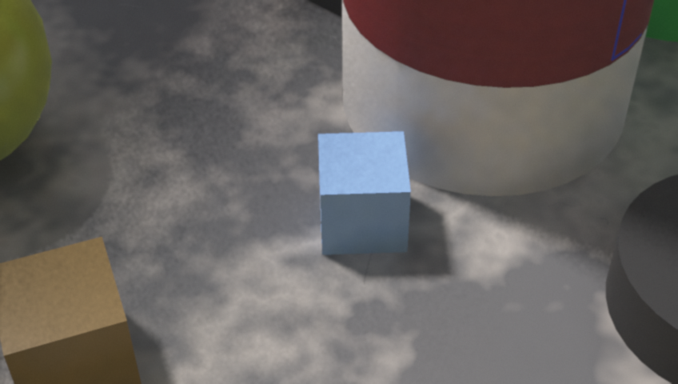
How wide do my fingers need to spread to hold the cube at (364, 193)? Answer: 0.023 meters
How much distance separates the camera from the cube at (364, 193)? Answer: 0.280 meters
